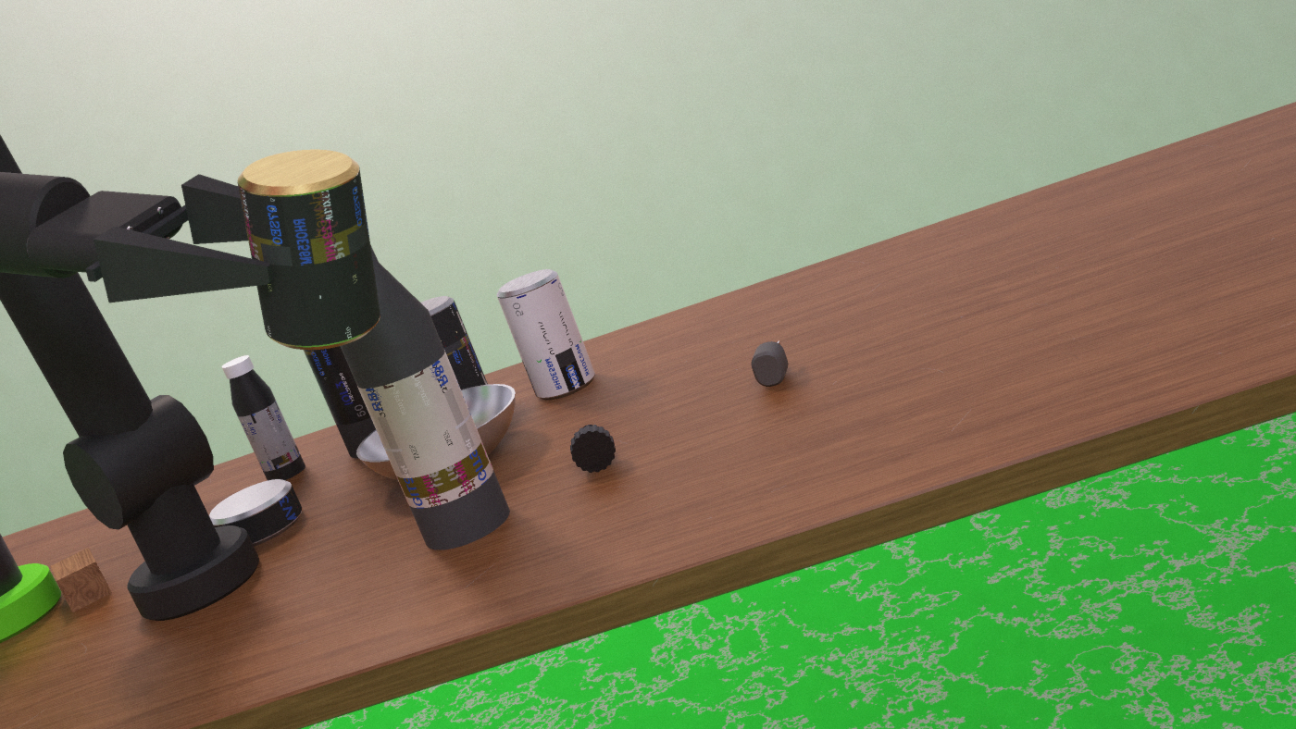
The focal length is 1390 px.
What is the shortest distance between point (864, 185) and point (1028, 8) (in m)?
0.55

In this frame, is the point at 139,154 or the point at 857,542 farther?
the point at 139,154

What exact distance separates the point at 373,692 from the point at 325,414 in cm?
289.2

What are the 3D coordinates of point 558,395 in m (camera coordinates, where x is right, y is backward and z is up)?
(-0.091, -1.420, -0.032)

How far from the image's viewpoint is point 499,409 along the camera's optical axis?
4.500 ft

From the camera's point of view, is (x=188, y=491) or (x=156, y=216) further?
(x=188, y=491)

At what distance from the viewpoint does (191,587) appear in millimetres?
1198

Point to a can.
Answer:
(546, 334)

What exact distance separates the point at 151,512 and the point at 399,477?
234mm

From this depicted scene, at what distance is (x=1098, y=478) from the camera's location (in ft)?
8.15

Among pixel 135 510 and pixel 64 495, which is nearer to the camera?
pixel 135 510

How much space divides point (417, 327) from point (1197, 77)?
258.4cm

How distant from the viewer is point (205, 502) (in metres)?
1.50

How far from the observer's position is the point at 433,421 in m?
1.11

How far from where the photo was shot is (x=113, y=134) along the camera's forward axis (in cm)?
360.0

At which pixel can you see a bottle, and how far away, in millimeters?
(262,421), 1462 millimeters

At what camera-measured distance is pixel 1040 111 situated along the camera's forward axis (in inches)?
127.41

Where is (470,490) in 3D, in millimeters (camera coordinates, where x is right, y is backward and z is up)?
(-145, -1135, -103)

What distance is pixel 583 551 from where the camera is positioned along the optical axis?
105.0 cm
